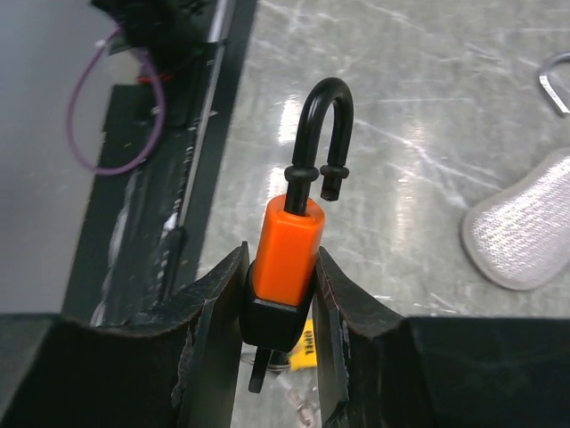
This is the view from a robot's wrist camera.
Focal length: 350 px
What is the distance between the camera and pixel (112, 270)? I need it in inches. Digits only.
16.0

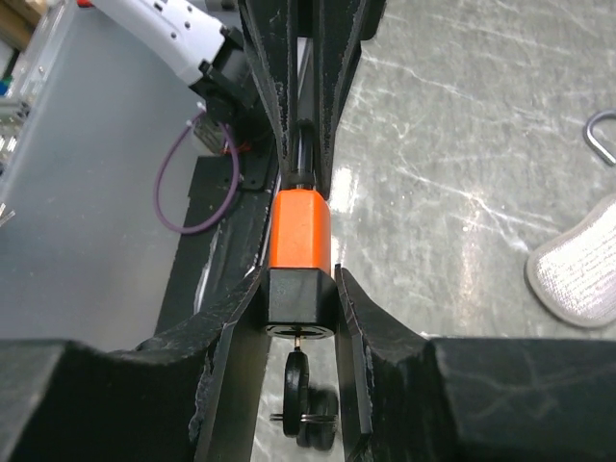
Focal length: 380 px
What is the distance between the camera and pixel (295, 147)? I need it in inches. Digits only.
5.2

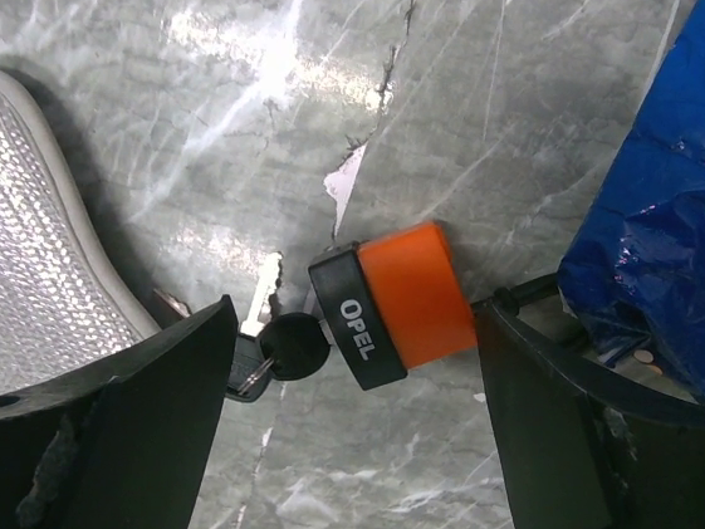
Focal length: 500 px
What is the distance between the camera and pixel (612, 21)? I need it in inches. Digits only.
5.4

